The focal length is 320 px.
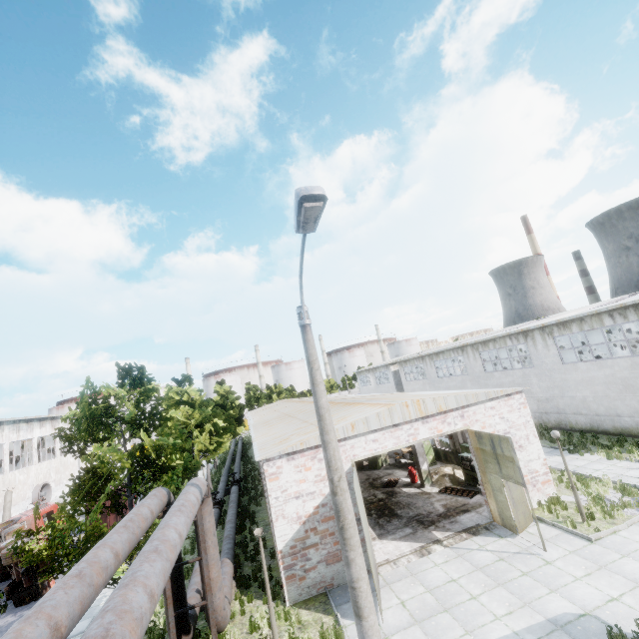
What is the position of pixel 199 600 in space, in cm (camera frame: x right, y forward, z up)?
(-407, 1080, -950)

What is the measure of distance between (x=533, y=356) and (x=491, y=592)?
2049cm

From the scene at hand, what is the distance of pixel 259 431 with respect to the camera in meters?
20.8

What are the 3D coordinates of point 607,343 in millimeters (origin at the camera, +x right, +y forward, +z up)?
(18440, 20453, -1566)

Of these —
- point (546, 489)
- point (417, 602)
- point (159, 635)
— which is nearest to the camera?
point (417, 602)

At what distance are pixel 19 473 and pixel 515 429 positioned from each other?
133 feet

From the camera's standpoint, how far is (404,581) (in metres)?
11.2

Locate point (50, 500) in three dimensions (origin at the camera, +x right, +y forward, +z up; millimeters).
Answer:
(-27976, 33219, -18841)

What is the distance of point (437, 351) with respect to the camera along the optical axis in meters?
37.8

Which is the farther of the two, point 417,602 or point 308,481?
point 308,481

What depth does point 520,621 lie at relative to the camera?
8633mm

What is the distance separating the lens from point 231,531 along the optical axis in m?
15.6

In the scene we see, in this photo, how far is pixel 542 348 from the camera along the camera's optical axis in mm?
24797

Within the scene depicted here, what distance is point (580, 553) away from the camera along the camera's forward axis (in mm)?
10727

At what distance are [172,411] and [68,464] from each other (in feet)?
85.9

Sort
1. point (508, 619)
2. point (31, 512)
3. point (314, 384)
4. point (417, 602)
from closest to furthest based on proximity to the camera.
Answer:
point (314, 384), point (508, 619), point (417, 602), point (31, 512)

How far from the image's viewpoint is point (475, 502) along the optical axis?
15.7 m

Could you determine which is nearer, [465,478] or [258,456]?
[258,456]

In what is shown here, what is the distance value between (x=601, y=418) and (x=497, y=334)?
9.21 m

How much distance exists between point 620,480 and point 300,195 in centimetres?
1857

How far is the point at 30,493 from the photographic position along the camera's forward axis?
30.5 meters

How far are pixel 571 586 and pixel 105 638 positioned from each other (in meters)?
12.4

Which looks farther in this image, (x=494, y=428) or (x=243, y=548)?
(x=243, y=548)
